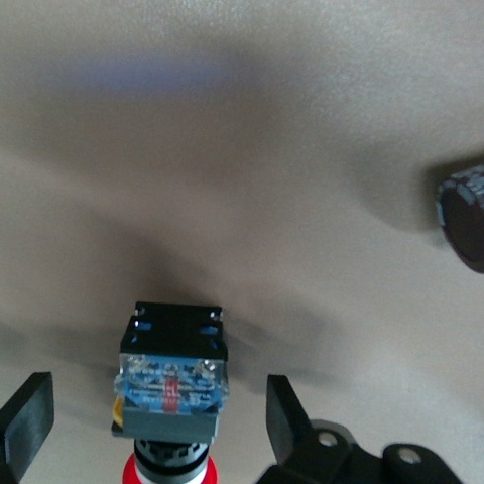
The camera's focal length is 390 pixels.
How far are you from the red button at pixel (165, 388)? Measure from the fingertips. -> 4.0 cm
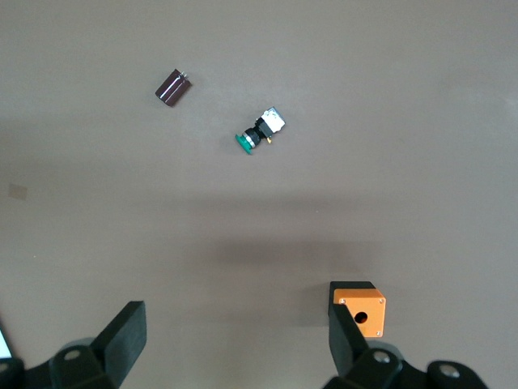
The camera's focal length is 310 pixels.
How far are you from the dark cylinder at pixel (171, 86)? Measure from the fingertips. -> 41.2 cm
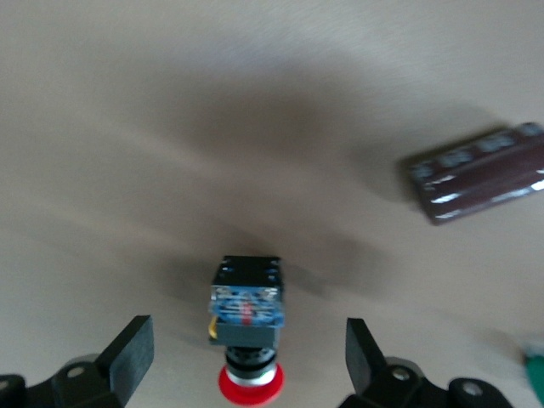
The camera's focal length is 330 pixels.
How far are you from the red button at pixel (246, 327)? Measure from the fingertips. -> 0.6 cm
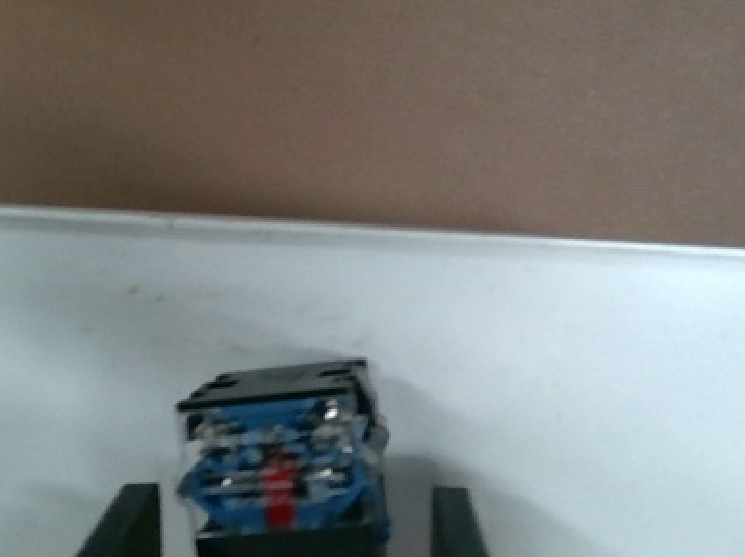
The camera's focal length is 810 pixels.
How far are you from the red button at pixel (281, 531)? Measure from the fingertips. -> 1.0 cm
